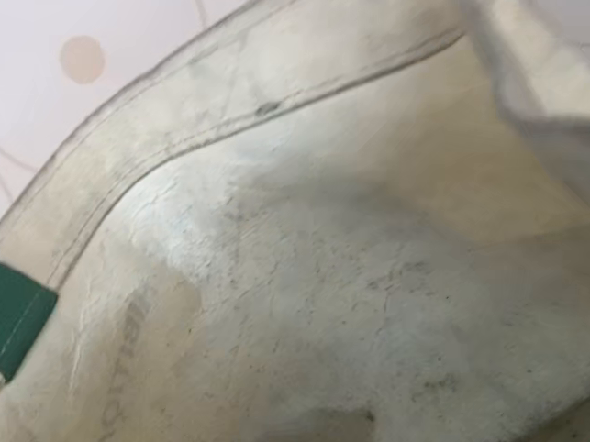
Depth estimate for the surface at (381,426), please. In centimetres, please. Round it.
27
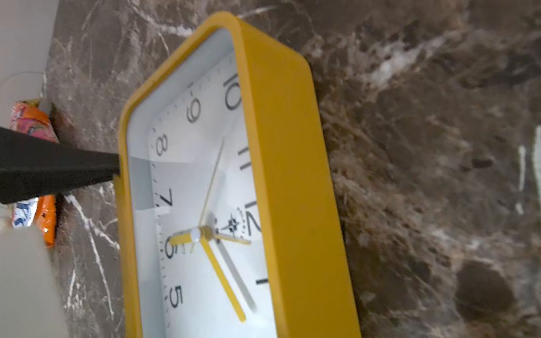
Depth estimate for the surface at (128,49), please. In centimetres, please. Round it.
28
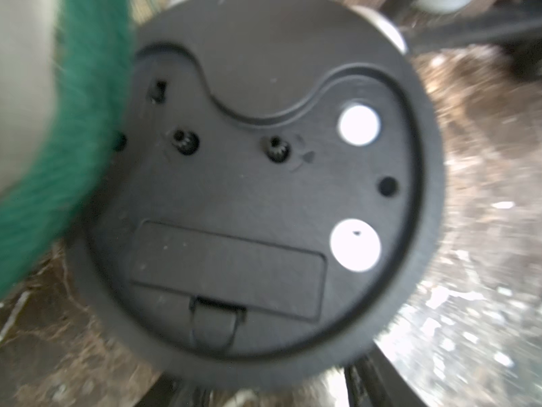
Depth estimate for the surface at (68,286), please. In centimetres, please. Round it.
11
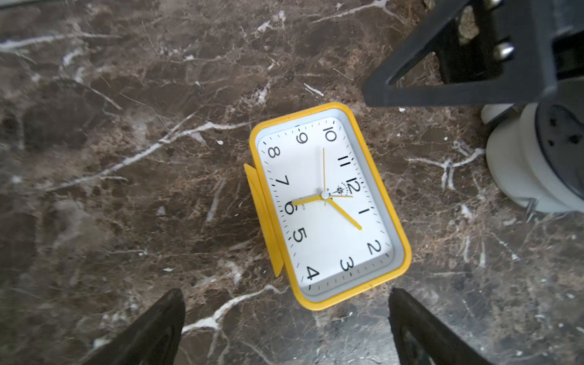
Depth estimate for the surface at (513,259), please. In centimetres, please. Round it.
21
